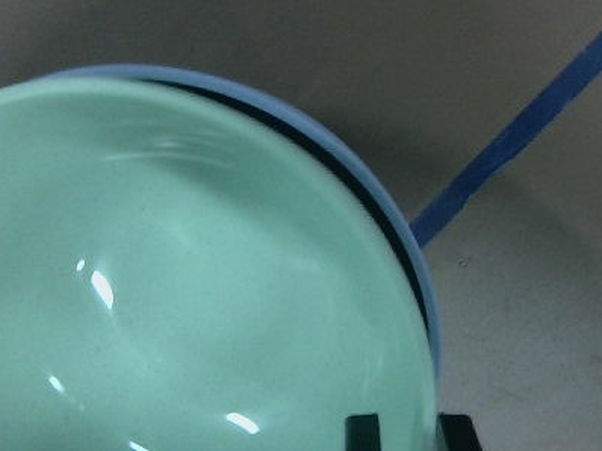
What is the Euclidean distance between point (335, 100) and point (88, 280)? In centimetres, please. around 10.1cm
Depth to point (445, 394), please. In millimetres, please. around 268mm
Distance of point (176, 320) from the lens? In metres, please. around 0.245m
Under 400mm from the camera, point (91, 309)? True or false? true
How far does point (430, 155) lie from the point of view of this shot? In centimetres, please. around 24.0cm
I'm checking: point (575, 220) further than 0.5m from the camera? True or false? false
